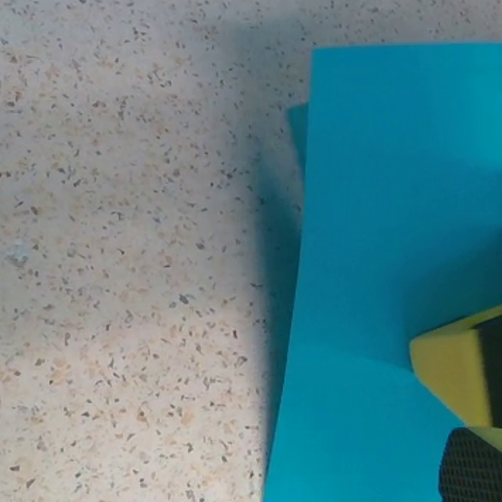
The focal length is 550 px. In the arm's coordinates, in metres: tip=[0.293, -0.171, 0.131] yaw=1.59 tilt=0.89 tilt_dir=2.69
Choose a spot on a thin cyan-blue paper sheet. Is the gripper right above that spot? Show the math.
Thin cyan-blue paper sheet: at (417, 127)
Where the gripper would land: (15, 428)
Offset right in the image ≈ 0.119 m
Offset up in the image ≈ 0.109 m
Image right, in the arm's axes = (cos(yaw), sin(yaw)) = (cos(1.59), sin(1.59)) = (-0.019, 1.000)
Image up, in the arm's axes = (-sin(yaw), cos(yaw)) = (-1.000, -0.019)
Move = offset right × image right + offset up × image up = 0.119 × (-0.019, 1.000) + 0.109 × (-1.000, -0.019) = (-0.111, 0.117) m
Target = tip + move = (0.293, -0.171) + (-0.111, 0.117) = (0.182, -0.054) m
Distance to move = √((-0.111)² + 0.117²) = 0.161 m
Lined up (within 0.02 m)? 0.161 ≥ 0.02, so no
